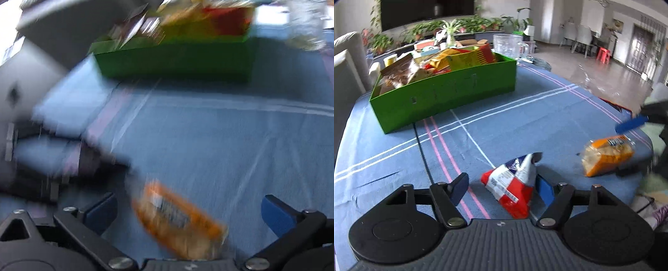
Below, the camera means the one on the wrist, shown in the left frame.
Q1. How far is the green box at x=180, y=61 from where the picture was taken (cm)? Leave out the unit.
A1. 31.6

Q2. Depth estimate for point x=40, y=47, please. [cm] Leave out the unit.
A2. 82.9

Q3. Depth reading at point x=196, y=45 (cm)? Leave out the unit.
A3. 28.8

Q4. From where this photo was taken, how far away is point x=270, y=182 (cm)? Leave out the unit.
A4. 19.1

